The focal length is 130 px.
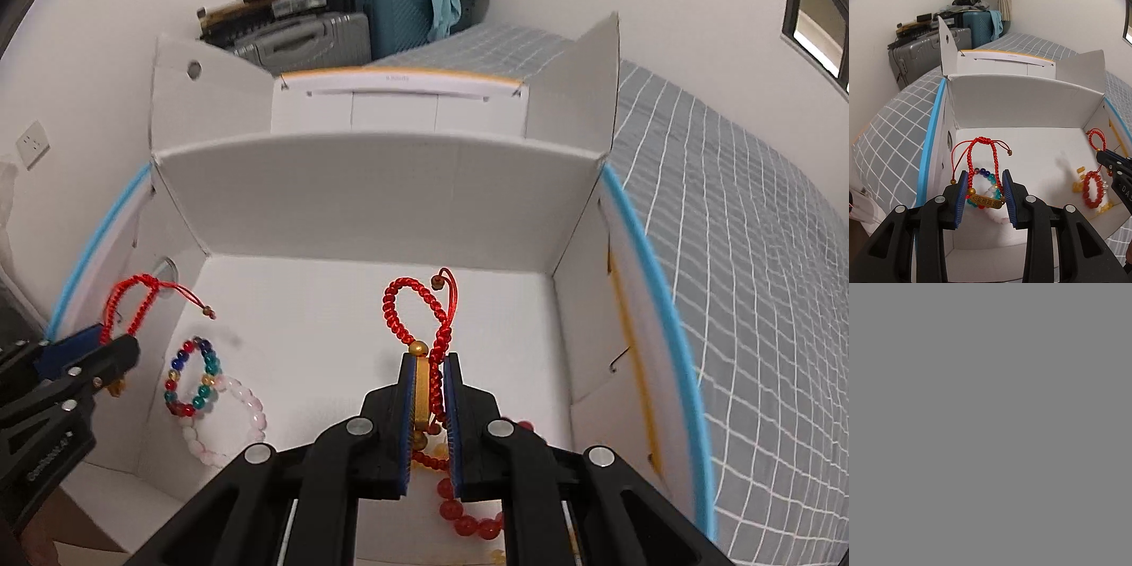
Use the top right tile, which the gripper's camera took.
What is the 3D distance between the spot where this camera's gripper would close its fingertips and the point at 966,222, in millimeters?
98

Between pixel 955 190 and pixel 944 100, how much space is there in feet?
0.39

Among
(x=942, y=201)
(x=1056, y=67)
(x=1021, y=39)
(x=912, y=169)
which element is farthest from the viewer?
(x=1021, y=39)

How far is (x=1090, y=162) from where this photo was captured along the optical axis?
0.794 feet

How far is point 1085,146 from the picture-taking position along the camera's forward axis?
0.27m

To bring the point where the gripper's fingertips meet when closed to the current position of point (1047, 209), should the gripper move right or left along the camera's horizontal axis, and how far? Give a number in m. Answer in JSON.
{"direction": "right", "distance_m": 0.039}

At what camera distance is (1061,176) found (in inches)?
8.71

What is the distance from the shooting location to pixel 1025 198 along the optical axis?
77 mm

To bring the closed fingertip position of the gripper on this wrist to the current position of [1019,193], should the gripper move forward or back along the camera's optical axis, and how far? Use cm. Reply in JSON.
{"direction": "back", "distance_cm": 4.6}

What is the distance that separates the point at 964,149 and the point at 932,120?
0.409ft

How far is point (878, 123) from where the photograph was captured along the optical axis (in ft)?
0.85

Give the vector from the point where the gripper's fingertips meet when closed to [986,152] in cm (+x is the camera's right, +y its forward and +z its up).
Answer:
(-0.1, 11.2, 1.7)

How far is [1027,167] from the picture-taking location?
0.753 feet

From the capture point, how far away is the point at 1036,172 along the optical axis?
22.5 cm

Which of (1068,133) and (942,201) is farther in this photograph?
(1068,133)

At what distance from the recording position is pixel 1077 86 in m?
0.20

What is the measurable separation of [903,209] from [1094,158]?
14.02 inches

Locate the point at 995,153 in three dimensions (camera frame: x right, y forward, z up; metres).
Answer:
(0.006, 0.147, -0.013)

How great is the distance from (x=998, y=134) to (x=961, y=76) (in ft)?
0.44

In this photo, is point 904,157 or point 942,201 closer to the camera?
point 942,201

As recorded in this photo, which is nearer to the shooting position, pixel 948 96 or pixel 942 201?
pixel 942 201

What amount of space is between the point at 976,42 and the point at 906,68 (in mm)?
478

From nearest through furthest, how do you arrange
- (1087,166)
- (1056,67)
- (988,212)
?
(988,212) < (1087,166) < (1056,67)

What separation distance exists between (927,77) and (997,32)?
0.74 meters

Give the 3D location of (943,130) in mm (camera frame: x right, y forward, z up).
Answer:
(-59, 162, 13)

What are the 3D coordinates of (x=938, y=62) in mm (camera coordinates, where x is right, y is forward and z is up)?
(-250, 535, 390)

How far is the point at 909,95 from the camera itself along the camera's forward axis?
315 mm
